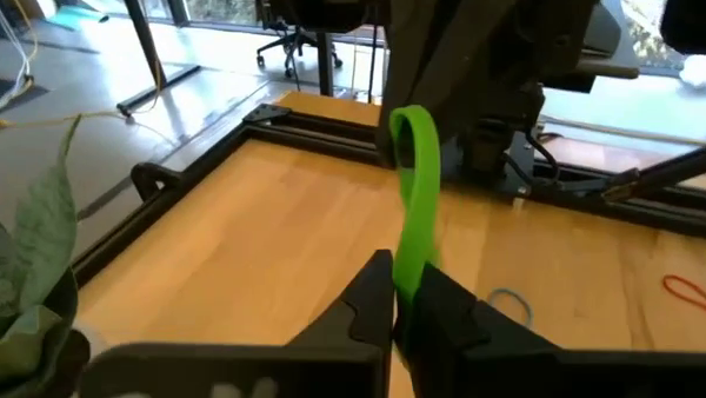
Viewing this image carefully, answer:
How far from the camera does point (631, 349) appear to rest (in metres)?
0.341

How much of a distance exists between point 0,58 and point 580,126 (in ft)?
15.585

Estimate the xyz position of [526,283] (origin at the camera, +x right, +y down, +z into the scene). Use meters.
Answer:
(0.180, 0.087, 0.394)

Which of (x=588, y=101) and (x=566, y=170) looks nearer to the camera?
(x=566, y=170)

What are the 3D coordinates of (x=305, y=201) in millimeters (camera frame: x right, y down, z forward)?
(-63, 4, 497)

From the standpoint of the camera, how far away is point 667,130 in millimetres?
2210

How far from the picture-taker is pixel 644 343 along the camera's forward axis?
342 millimetres

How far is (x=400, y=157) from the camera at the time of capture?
0.349 feet

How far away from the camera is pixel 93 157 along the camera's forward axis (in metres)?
2.179

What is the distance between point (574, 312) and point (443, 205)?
0.187 m

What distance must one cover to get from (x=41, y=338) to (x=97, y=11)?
5.334m

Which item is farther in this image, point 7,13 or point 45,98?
point 7,13

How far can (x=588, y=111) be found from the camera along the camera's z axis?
2388mm

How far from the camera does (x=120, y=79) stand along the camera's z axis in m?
3.015

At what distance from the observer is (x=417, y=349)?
85 millimetres

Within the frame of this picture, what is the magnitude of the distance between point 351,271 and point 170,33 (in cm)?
424.5

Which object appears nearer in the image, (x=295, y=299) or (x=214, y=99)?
(x=295, y=299)
